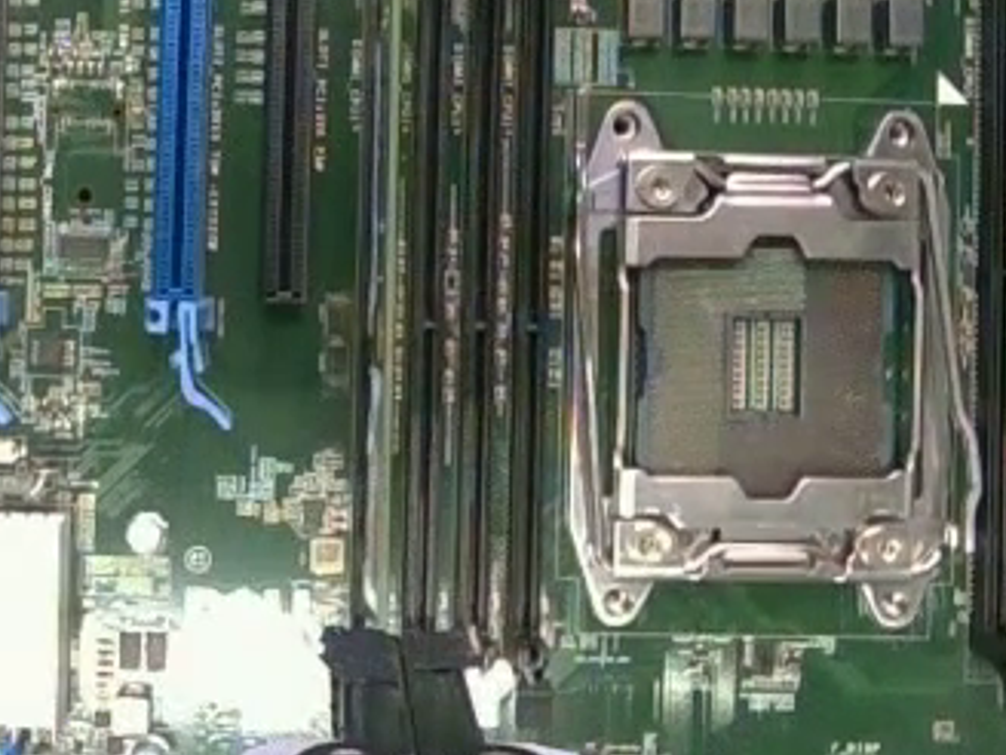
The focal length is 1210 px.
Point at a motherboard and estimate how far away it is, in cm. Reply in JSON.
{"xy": [446, 130], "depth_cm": 23.9}
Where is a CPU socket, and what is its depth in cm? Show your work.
Location: (765, 415)
Edges: (771, 577), (775, 156)
Span in the image = √((775 - 771)² + (577 - 156)²) = 421 px
Actual span ≈ 8.3 cm
Distance = focal length × actual span / span in the image = 1210 × 8.3 / 421 = 23.9 cm
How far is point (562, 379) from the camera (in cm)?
23.8
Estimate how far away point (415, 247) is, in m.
0.238
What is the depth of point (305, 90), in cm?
23.9
